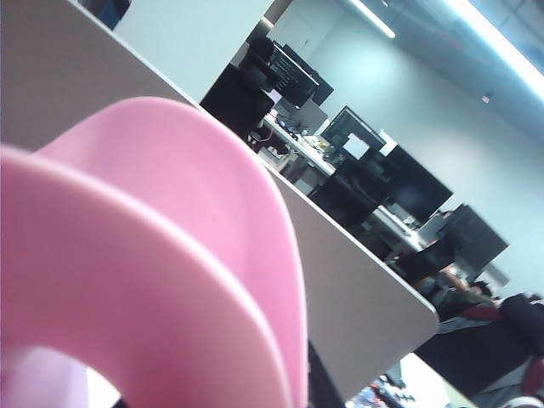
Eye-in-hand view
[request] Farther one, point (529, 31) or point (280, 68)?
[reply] point (529, 31)
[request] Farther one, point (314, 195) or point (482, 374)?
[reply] point (314, 195)
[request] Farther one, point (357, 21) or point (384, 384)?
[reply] point (357, 21)
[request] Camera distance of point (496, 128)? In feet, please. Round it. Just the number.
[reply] 16
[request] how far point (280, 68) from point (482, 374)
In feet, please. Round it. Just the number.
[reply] 8
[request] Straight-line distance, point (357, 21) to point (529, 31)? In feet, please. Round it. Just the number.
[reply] 7
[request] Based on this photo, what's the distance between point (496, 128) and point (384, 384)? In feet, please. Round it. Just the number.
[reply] 15
